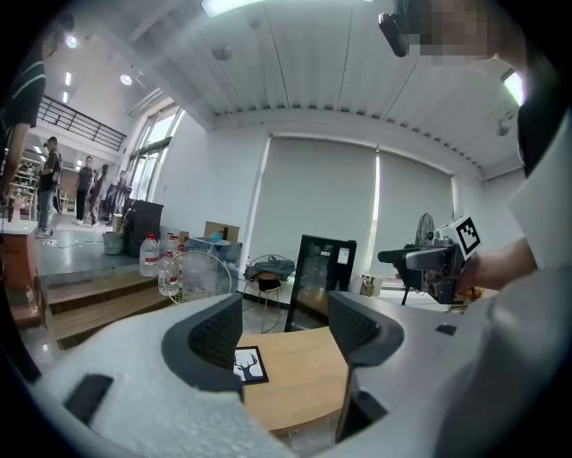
Estimate the distance from the camera to the surface at (354, 207).
[A] 1.81 meters
[B] 1.16 meters
A
Need depth of the surface at (310, 241) from the camera.
[A] 1.58 meters
[B] 0.94 meters
[C] 0.56 meters
[D] 0.33 meters
B
distance camera the surface at (382, 150)
[A] 1.76 meters
[B] 2.87 meters
A
Depth of the surface at (355, 178) from the viewer?
[A] 2.77 meters
[B] 1.20 meters
[C] 1.82 meters
[D] 4.22 meters
C
Guess how far the surface at (294, 127) is from the lens.
[A] 4.97 meters
[B] 3.01 meters
[C] 1.82 meters
C
How far away from the viewer does the surface at (335, 193) sit?
[A] 3.00 meters
[B] 4.85 meters
[C] 1.15 meters
[D] 1.86 meters
D
